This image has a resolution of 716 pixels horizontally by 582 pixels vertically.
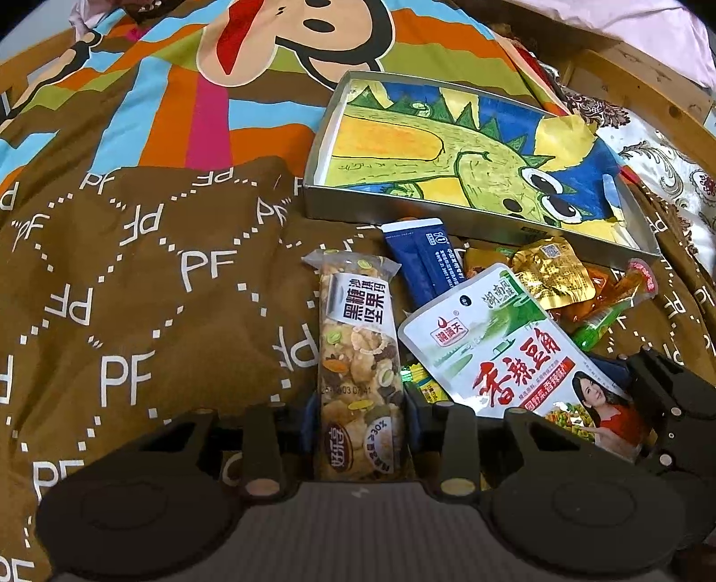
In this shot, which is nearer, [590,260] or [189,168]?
[189,168]

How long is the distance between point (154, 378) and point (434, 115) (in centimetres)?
40.1

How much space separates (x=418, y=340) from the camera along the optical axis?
0.567 feet

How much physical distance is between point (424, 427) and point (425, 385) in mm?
62

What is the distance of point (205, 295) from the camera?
153 millimetres

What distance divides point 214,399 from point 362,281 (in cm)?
8.8

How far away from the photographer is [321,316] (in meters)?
0.150

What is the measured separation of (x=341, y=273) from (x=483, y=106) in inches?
14.30

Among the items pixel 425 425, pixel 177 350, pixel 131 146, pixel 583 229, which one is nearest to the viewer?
pixel 425 425

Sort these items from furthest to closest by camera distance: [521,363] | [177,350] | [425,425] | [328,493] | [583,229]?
[583,229] > [521,363] > [177,350] > [425,425] > [328,493]

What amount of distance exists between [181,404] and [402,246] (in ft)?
0.526

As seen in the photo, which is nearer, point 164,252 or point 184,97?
point 164,252

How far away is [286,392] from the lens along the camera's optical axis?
140 millimetres

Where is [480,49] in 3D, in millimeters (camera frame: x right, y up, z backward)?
(194, 422, -387)

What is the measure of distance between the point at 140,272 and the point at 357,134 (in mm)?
259

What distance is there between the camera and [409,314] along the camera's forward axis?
195mm

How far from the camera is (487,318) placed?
0.586 feet

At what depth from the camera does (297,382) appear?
14.5 cm

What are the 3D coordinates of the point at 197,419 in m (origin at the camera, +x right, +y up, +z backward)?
(-0.047, -0.032, -0.084)

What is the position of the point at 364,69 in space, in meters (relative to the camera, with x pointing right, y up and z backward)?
(0.005, 0.332, -0.368)

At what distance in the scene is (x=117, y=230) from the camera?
6.66 inches

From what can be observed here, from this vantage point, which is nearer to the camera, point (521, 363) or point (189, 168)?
point (521, 363)

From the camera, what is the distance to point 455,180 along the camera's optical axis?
0.292 m
